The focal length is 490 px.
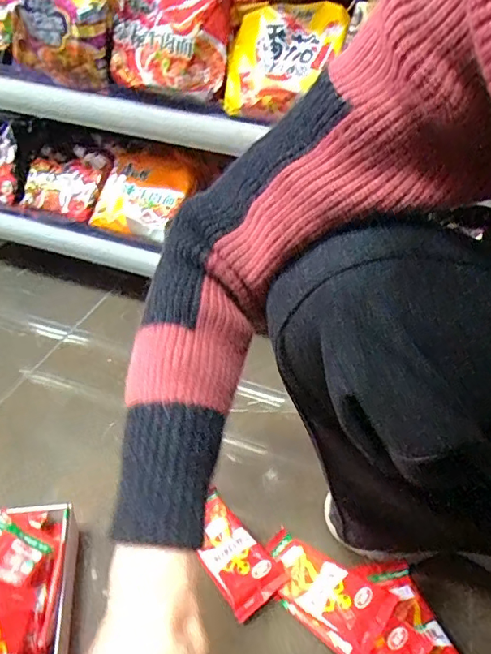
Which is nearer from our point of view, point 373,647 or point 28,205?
point 373,647

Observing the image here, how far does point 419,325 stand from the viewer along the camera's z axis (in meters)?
0.26

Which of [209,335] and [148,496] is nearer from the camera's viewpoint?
[148,496]

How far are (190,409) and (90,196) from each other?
56.3 cm

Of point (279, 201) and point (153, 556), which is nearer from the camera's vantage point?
point (153, 556)

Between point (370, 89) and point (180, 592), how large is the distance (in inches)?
10.34

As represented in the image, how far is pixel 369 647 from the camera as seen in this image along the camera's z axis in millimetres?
421

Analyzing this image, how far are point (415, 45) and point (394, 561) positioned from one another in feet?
1.55

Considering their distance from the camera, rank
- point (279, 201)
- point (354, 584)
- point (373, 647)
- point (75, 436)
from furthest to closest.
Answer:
point (75, 436), point (354, 584), point (373, 647), point (279, 201)

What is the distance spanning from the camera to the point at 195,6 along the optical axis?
554 mm

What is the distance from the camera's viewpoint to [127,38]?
1.939 feet

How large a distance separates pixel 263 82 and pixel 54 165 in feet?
1.23

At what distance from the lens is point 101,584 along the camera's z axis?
497 mm

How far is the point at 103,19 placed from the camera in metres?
0.58

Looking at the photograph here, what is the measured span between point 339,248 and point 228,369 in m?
0.10

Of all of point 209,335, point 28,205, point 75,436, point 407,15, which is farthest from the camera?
point 28,205

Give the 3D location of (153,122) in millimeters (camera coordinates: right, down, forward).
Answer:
(-115, -257, 620)

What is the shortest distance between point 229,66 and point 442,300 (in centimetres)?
45.8

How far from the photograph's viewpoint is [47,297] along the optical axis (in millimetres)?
849

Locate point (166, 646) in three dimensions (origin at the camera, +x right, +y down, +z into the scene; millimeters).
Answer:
(-37, 151, 228)

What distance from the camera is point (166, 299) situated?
0.31m

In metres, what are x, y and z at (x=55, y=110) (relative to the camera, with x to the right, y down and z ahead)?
(-0.262, -0.298, 0.676)

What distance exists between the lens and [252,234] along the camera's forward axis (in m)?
0.29
